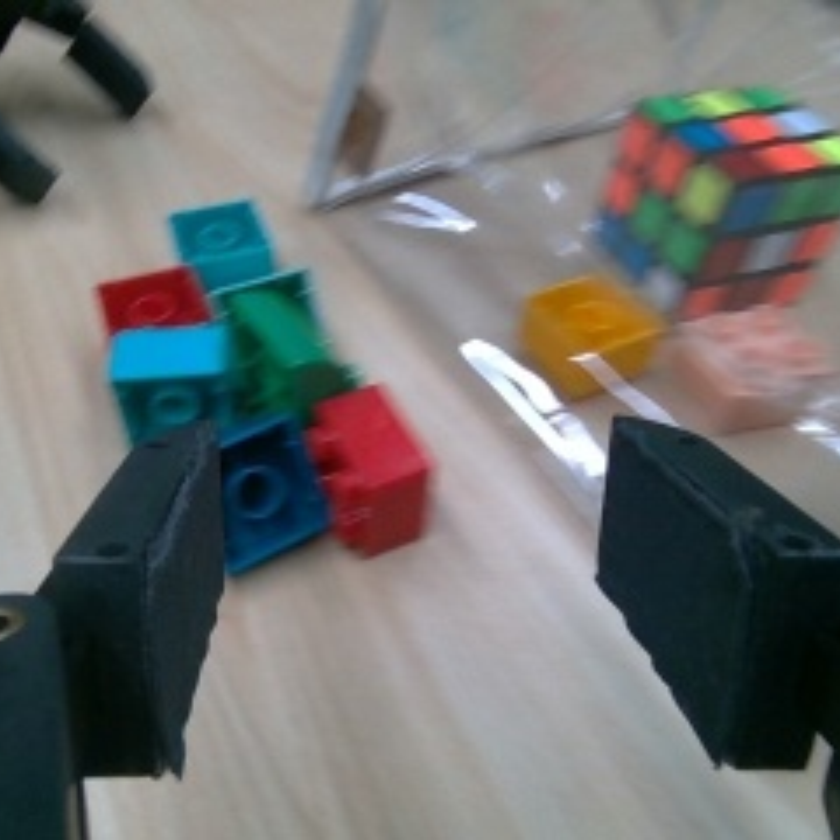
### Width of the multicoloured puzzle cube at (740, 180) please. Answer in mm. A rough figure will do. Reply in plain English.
A gripper closing on the multicoloured puzzle cube at (740, 180) needs an opening of about 78 millimetres.

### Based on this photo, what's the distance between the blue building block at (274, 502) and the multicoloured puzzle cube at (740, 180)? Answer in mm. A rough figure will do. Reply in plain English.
The distance from the blue building block at (274, 502) to the multicoloured puzzle cube at (740, 180) is 165 millimetres.

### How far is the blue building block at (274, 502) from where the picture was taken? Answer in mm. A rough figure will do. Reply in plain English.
The z-distance from the camera to the blue building block at (274, 502) is 197 millimetres.

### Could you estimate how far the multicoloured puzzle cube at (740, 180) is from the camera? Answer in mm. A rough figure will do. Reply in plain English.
From where the picture was taken, the multicoloured puzzle cube at (740, 180) is about 224 millimetres away.

